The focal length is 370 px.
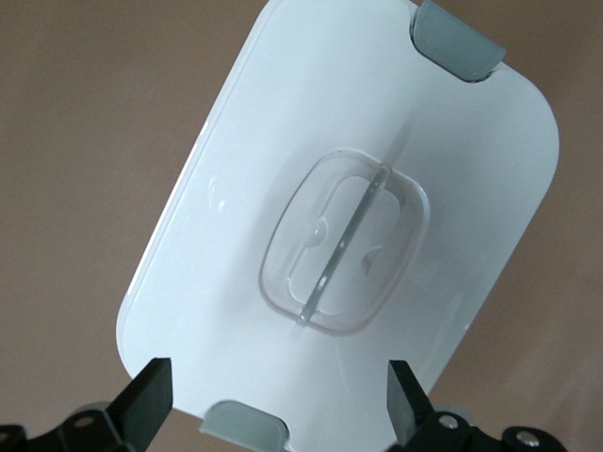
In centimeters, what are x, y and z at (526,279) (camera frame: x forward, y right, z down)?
(44.1, 27.0, 6.0)

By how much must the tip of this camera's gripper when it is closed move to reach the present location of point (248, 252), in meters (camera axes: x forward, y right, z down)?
(0.086, -0.028, -0.047)

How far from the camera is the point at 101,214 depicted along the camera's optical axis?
0.38m

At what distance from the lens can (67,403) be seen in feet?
1.35

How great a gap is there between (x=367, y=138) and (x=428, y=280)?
0.11 meters

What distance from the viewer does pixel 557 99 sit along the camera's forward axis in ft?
1.32

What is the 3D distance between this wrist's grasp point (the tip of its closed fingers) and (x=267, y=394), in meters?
0.12

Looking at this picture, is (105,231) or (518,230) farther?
(105,231)

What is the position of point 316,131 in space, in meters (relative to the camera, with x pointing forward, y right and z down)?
(0.239, 0.008, -0.065)

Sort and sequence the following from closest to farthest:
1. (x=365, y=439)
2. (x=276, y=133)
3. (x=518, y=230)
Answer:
(x=276, y=133), (x=518, y=230), (x=365, y=439)

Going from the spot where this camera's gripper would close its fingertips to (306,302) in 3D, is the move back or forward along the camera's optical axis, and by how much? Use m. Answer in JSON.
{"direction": "forward", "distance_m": 0.098}

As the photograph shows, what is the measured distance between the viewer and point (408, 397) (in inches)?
4.68

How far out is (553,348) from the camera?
0.46m

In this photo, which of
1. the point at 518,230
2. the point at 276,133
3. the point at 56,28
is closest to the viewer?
the point at 276,133

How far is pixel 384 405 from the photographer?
284 millimetres

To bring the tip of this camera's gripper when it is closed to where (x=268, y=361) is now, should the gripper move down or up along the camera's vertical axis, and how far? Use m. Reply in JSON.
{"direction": "down", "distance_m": 0.034}

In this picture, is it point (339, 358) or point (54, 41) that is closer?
point (339, 358)

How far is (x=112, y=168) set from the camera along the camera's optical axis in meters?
0.37

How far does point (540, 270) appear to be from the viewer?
17.34 inches

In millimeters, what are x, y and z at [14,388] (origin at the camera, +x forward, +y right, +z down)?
(402, -321, 176)

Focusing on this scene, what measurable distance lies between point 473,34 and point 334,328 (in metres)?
0.22

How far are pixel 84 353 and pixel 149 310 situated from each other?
22.3 cm

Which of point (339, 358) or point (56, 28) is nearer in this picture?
point (339, 358)

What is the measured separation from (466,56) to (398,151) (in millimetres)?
73

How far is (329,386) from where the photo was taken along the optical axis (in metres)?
0.28

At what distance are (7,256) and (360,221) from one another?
371 millimetres

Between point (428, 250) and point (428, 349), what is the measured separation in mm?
78
